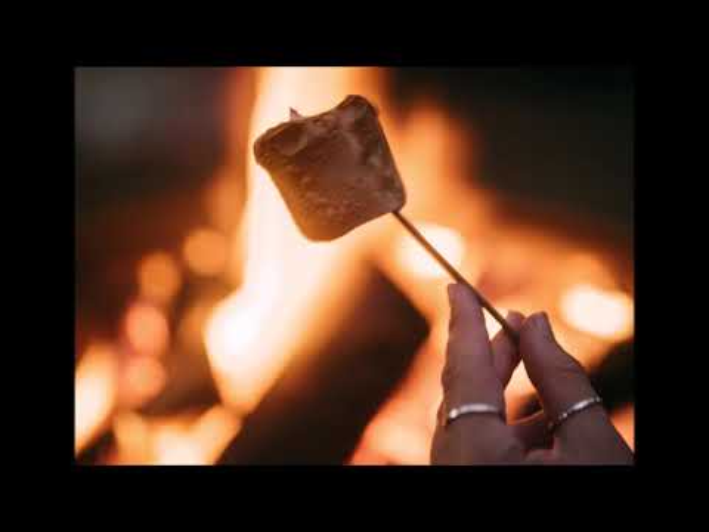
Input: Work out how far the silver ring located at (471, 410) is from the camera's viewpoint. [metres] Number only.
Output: 0.303
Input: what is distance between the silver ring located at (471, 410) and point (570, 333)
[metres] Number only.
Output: 0.079
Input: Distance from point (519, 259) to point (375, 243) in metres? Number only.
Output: 0.059
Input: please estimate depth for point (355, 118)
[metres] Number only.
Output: 0.320
